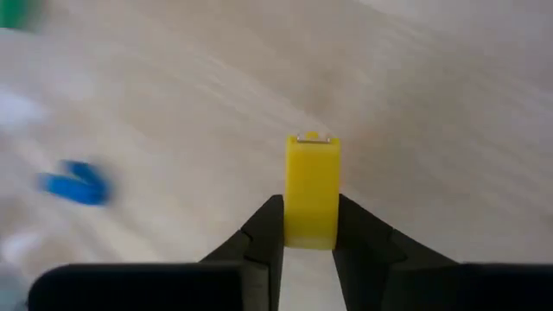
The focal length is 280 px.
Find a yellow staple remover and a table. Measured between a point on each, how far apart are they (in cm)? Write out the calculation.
Yellow staple remover: pixel (312, 190), depth ≈ 8.9 cm
Table: pixel (432, 103), depth ≈ 10.5 cm
Gap across the image ≈ 5.7 cm
Depth gap = 10.5 − 8.9 = 1.6 cm
Total distance = √(gap across the image² + depth gap²) = √(5.7² + 1.6²) = 5.9 cm
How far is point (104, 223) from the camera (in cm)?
22.7
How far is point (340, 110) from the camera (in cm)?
12.1
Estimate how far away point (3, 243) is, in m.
0.341
